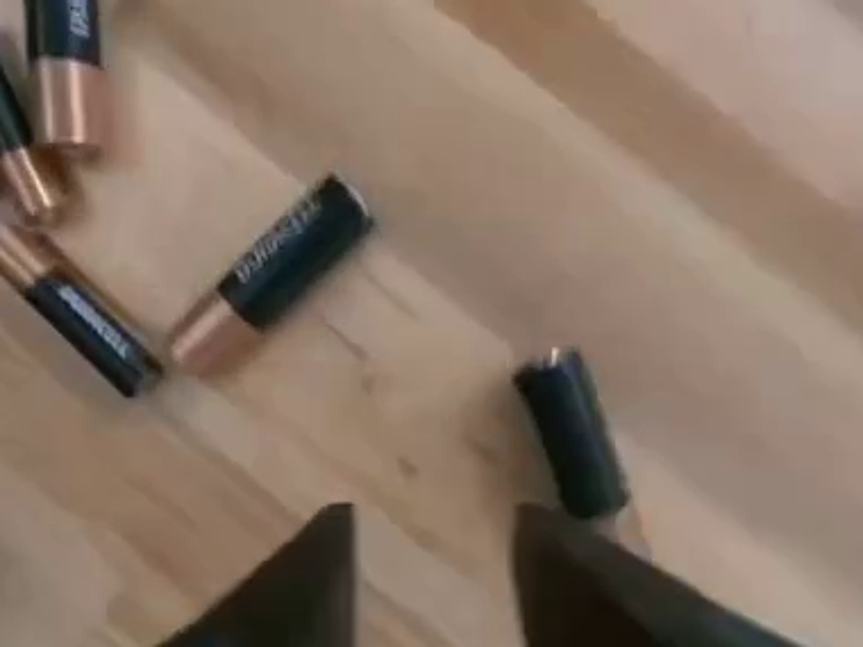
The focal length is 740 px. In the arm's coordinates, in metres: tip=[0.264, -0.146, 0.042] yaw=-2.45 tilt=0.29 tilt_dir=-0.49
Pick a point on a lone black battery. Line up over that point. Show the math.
Lone black battery: pixel (571, 437)
Spot straight below the gripper: (449, 476)
Error right in the picture ≈ 0.025 m
Error up in the picture ≈ 0.009 m
Picture right, in the arm's axes = (cos(yaw), sin(yaw)) = (cos(-2.45), sin(-2.45)) = (-0.770, -0.638)
Picture up, in the arm's axes = (-sin(yaw), cos(yaw)) = (0.638, -0.770)
Move = error right · picture right + error up · picture up = 0.025 · (-0.770, -0.638) + 0.009 · (0.638, -0.770) = (-0.014, -0.023) m
Target = tip + move = (0.264, -0.146) + (-0.014, -0.023) = (0.250, -0.169) m
Length of the move = √((-0.014)² + (-0.023)²) = 0.027 m
Lined up before moving (within 0.02 m)? 0.027 ≥ 0.02, so no
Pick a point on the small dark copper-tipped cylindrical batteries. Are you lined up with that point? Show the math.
Small dark copper-tipped cylindrical batteries: pixel (32, 185)
Spot straight below the gripper: (449, 476)
Error right in the picture ≈ -0.085 m
Error up in the picture ≈ 0.061 m
Picture right, in the arm's axes = (cos(yaw), sin(yaw)) = (cos(-2.45), sin(-2.45)) = (-0.770, -0.638)
Picture up, in the arm's axes = (-sin(yaw), cos(yaw)) = (0.638, -0.770)
Move = error right · picture right + error up · picture up = -0.085 · (-0.770, -0.638) + 0.061 · (0.638, -0.770) = (0.104, 0.007) m
Target = tip + move = (0.264, -0.146) + (0.104, 0.007) = (0.368, -0.139) m
Length of the move = √(0.104² + 0.007²) = 0.104 m
Lined up (within 0.02 m)? 0.104 ≥ 0.02, so no
